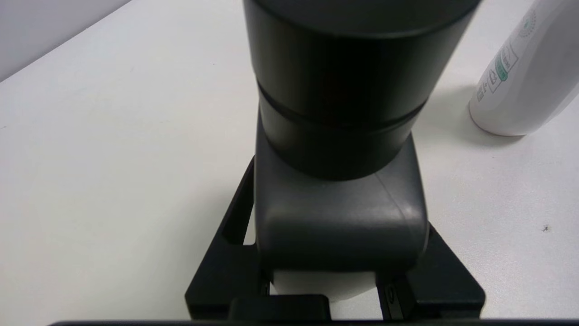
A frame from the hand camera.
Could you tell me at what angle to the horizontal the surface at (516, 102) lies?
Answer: Approximately 88°
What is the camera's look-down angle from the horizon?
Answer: Approximately 59°
